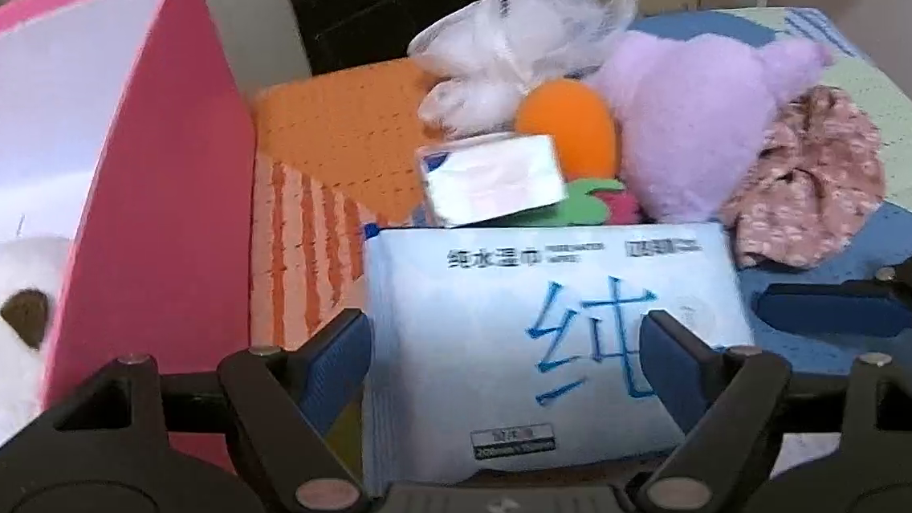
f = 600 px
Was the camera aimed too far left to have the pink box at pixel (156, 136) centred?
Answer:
no
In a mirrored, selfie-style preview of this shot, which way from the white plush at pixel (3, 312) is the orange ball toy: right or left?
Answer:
left
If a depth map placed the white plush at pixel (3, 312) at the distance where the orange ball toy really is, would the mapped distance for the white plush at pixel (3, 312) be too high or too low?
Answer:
too high
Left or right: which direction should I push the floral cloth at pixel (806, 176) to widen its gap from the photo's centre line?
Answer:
right
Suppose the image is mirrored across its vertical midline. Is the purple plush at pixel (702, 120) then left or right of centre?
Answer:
left
